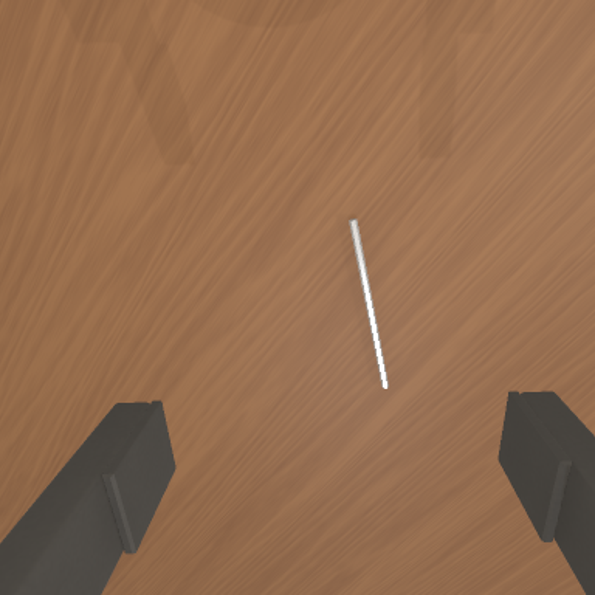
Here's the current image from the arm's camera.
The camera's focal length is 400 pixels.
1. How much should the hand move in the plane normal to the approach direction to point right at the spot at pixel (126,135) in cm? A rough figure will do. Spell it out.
Left seven centimetres and up six centimetres
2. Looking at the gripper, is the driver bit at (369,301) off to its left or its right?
Right
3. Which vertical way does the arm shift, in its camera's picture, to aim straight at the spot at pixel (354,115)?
Up
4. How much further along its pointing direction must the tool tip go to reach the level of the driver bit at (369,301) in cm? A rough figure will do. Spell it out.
Eight centimetres
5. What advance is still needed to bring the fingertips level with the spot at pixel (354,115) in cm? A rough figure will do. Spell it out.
Eight centimetres
